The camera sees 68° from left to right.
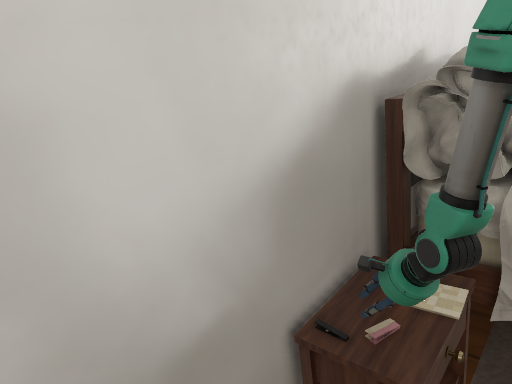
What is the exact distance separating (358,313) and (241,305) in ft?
1.116

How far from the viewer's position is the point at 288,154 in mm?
838

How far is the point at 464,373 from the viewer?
109.5 centimetres

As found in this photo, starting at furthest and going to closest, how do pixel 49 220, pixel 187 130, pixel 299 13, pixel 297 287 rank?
pixel 297 287 → pixel 299 13 → pixel 187 130 → pixel 49 220

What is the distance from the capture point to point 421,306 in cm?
93.3

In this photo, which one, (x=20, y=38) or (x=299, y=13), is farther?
(x=299, y=13)

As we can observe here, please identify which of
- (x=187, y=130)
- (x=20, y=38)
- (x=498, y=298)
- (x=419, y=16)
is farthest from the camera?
(x=419, y=16)

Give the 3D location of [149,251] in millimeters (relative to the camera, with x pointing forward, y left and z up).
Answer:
(594, 167, -93)

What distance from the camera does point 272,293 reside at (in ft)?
2.803

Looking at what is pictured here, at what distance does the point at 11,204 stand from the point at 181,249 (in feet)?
0.879

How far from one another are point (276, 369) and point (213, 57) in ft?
2.328

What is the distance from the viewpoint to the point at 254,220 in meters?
0.777

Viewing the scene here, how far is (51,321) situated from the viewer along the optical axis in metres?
0.493

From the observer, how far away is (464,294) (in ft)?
3.134

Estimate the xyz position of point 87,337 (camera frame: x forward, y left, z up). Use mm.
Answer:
(533, 237, -204)

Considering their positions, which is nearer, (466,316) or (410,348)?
(410,348)

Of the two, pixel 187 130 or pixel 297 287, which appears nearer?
pixel 187 130

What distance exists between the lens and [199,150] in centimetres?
64.6

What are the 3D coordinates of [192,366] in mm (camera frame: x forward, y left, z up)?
(694, 116, -319)

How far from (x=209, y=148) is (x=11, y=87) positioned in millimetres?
307

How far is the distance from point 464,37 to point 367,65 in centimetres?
101.3

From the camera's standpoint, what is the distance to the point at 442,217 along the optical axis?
60.6 cm

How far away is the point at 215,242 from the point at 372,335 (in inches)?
16.79
